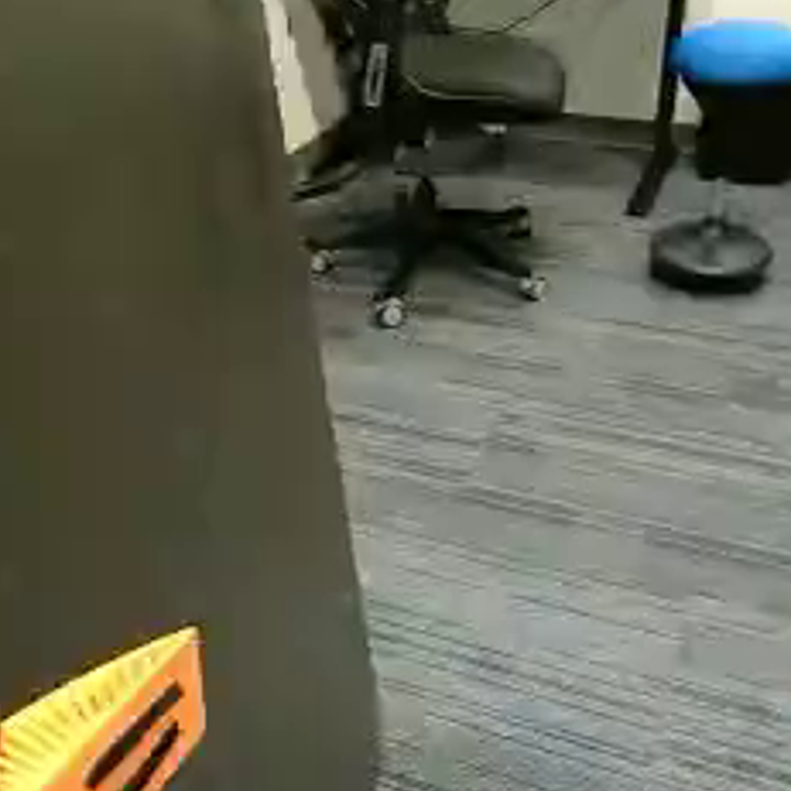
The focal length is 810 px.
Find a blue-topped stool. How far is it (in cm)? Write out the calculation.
Pixel: (744, 70)
Edges: (724, 293), (753, 21)
Size in the image = √((753 − 724)² + (293 − 21)²) = 274 px
True size ≈ 61.5 cm
Depth = focal length × true size / size in the image = 810 × 61.5 / 274 = 181.8 cm
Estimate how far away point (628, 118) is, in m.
2.92
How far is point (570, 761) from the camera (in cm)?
113.9
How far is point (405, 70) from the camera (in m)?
1.77
